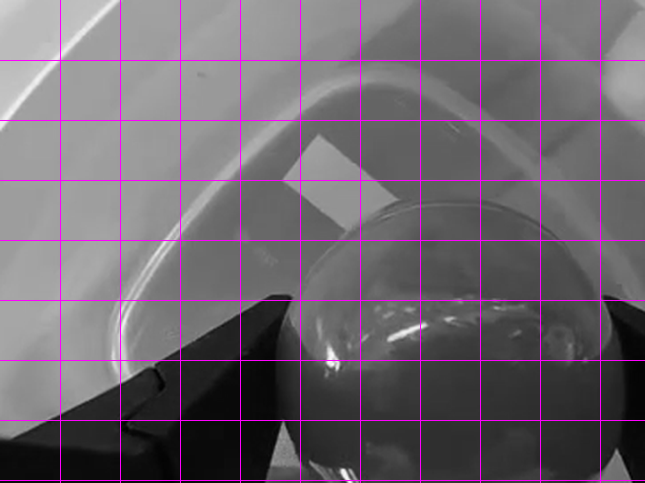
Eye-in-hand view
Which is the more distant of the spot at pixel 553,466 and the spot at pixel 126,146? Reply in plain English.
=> The spot at pixel 126,146.
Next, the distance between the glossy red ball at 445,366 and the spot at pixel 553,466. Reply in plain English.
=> About 2.1cm apart.
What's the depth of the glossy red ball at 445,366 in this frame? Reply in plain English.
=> Estimated at 7.3cm.
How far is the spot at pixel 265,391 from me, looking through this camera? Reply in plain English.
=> 9.0cm or so.
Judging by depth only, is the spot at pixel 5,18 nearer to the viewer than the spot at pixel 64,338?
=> Yes.
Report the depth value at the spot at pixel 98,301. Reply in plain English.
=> Depth: 14.1cm.
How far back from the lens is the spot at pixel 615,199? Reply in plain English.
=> Approximately 12.6cm.
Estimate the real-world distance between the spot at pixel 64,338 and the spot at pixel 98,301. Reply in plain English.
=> ~1.3cm
